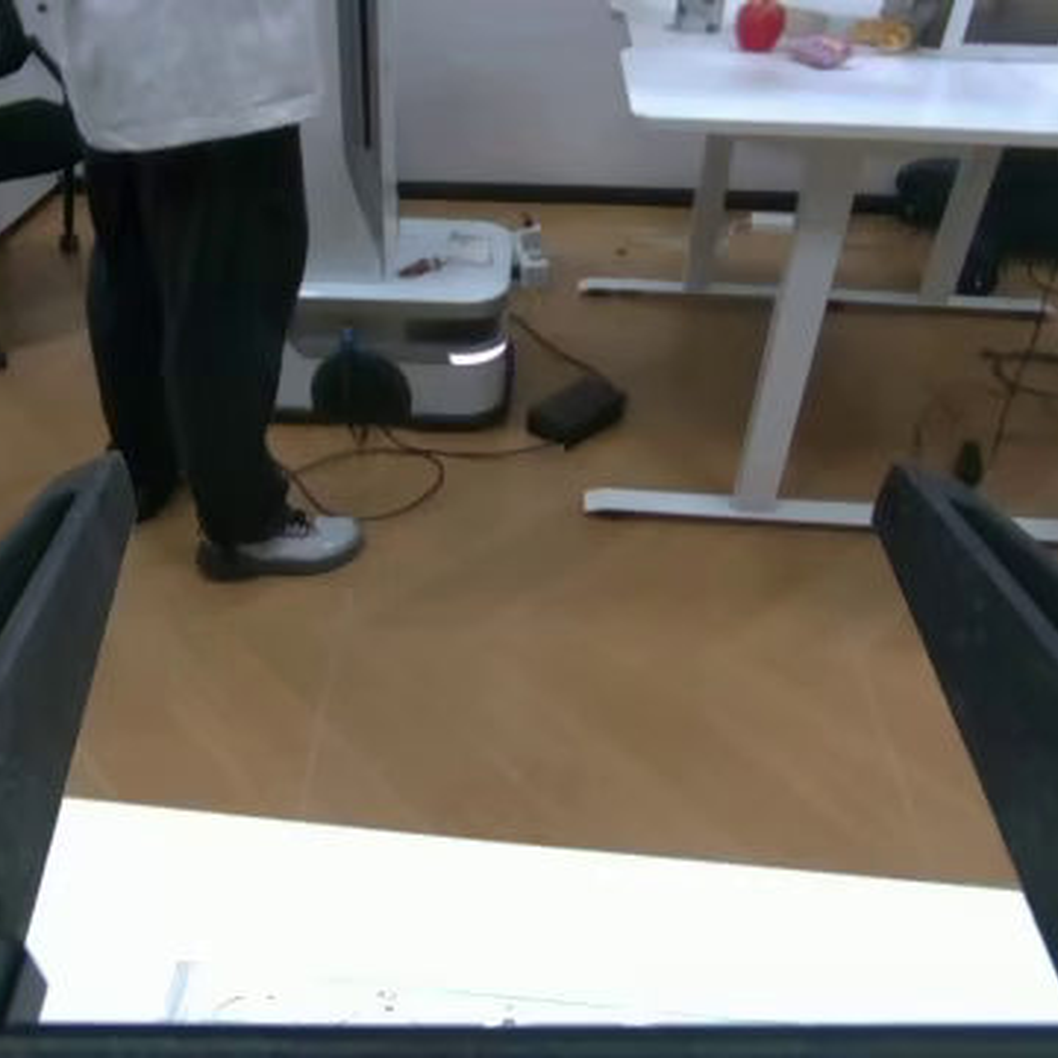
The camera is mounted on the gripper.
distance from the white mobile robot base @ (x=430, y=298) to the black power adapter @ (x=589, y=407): 0.39 meters
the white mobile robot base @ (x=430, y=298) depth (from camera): 1.79 meters
